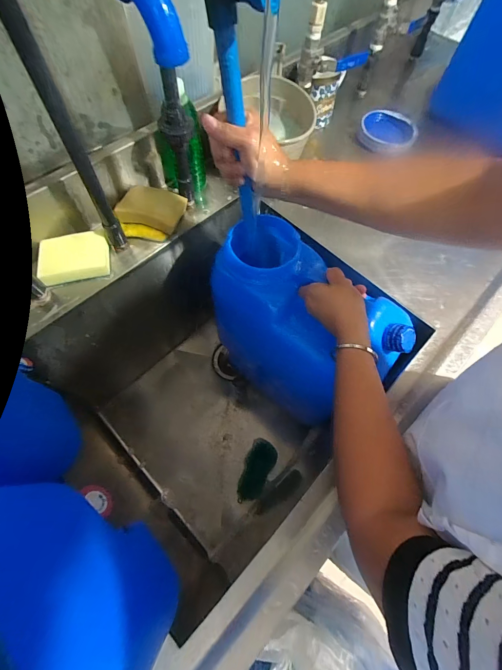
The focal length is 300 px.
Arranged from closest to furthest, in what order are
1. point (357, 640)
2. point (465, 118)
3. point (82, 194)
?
point (82, 194) → point (357, 640) → point (465, 118)

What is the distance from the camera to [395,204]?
333 mm

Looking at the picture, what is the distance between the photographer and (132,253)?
520 millimetres

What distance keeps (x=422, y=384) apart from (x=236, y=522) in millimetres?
500

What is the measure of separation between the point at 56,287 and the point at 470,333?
25.87 inches

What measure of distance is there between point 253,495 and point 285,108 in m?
0.809

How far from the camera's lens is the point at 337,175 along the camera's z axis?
34.4 centimetres

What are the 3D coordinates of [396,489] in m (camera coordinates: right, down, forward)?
(0.129, 0.137, 0.266)

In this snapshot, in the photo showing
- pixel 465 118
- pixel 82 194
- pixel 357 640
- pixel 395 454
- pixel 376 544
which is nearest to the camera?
pixel 376 544

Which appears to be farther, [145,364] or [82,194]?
[145,364]

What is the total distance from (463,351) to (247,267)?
1.145 ft

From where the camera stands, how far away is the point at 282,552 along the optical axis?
1.125 feet

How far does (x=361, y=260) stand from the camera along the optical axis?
0.535m

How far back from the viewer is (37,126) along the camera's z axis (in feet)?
1.626

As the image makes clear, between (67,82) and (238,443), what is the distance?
2.508 ft

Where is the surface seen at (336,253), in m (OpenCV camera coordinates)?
(0.152, -0.145, 0.535)

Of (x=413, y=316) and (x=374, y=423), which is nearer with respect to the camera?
(x=374, y=423)

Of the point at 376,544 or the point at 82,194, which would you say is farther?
the point at 82,194

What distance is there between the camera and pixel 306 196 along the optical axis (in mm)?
368

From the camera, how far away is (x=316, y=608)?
1.975 feet

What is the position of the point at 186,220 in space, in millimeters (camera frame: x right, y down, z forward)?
(-119, -213, 557)

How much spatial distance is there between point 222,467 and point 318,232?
0.560m

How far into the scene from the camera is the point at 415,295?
504 millimetres
